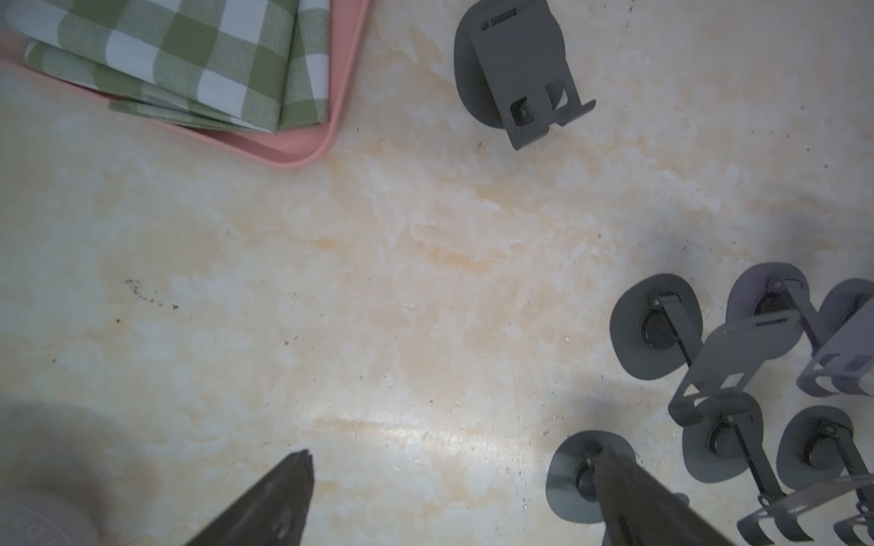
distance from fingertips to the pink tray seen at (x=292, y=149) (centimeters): 20.6
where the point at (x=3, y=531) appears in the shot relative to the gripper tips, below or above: below
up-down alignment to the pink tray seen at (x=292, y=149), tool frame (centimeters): up 7.4
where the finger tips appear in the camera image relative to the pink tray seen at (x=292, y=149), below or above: below
